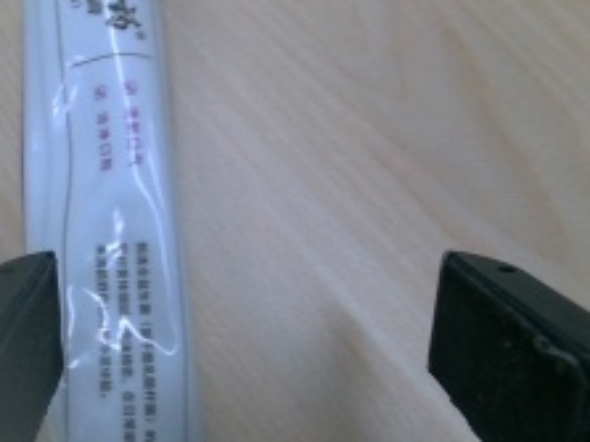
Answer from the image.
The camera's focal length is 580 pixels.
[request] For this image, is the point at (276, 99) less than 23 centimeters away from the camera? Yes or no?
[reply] yes
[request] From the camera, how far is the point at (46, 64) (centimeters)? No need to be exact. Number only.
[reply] 13
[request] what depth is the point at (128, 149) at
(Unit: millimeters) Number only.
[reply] 122
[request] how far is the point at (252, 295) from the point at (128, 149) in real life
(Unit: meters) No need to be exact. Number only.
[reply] 0.05
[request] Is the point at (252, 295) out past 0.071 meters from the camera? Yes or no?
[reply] yes
